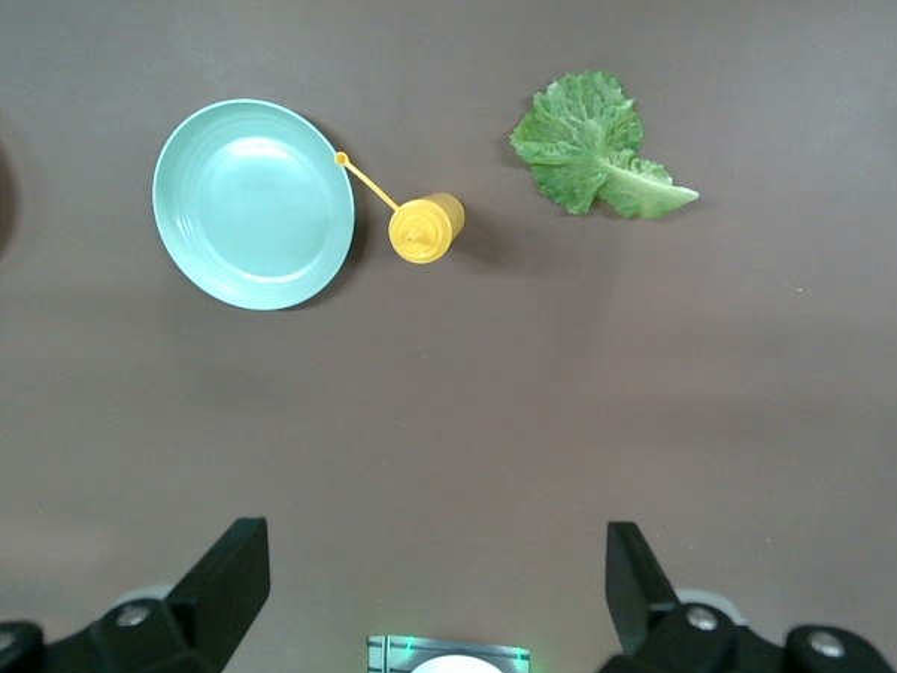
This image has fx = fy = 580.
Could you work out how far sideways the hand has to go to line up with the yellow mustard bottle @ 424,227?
left: 1.1 inches
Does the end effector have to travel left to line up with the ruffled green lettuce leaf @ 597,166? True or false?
false
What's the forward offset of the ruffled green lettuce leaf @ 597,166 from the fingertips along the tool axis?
15.1 inches
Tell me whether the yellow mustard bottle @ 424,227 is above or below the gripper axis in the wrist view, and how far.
up: 3.9 inches
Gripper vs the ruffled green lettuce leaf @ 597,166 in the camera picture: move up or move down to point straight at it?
up
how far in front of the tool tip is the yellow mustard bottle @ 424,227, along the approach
10.6 inches
